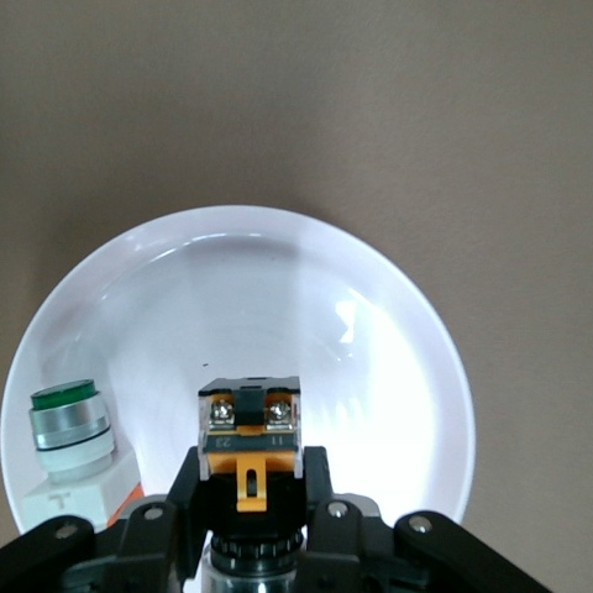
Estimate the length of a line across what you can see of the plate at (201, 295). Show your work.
Actual size: about 17.2 cm
Edge pixels: (11, 368), (460, 362)
Size in pixels = sqrt((460 - 11)^2 + (368 - 362)^2) = 449 px
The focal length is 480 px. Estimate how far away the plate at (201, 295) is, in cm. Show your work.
Distance = focal length * actual size / size in pixels = 480 * 17.2 / 449 = 18.4 cm
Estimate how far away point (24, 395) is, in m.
0.182
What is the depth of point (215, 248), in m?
0.187
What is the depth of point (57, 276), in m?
0.197
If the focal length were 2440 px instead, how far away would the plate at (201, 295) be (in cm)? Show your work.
Distance = focal length * actual size / size in pixels = 2440 * 17.2 / 449 = 93.5 cm
